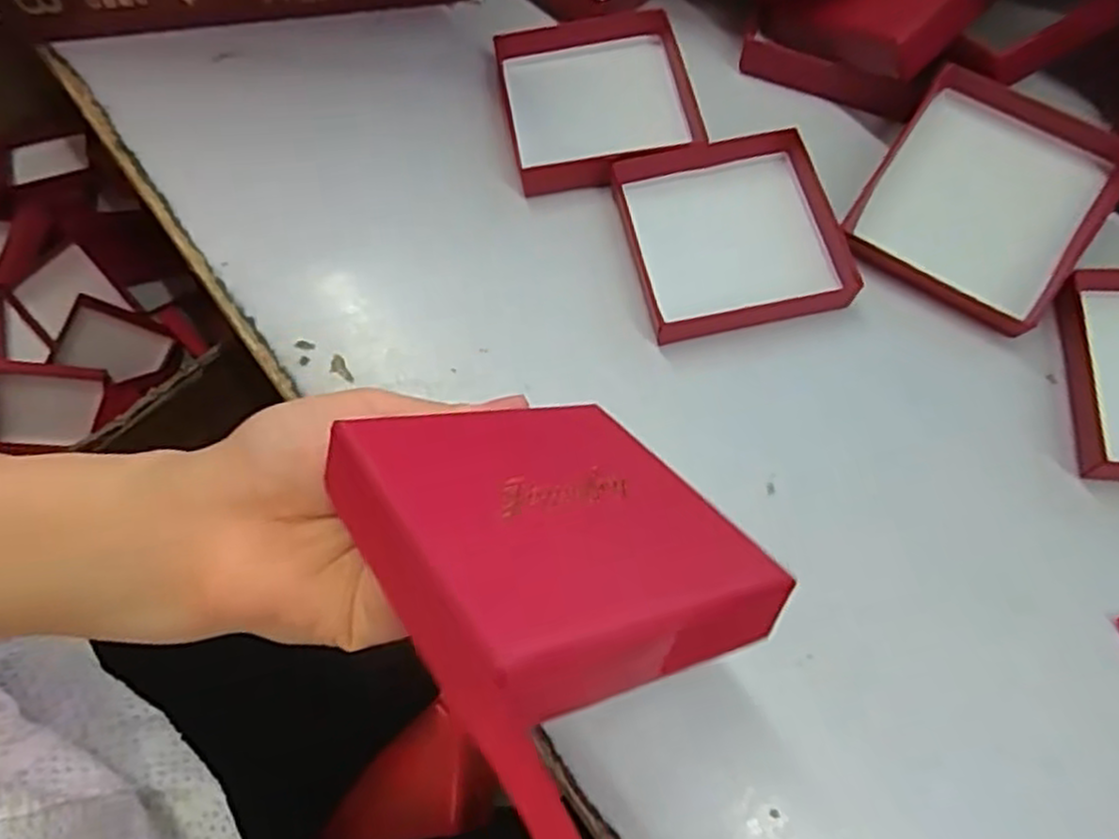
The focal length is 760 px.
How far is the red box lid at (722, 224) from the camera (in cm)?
35.3
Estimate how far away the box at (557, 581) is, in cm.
19.1
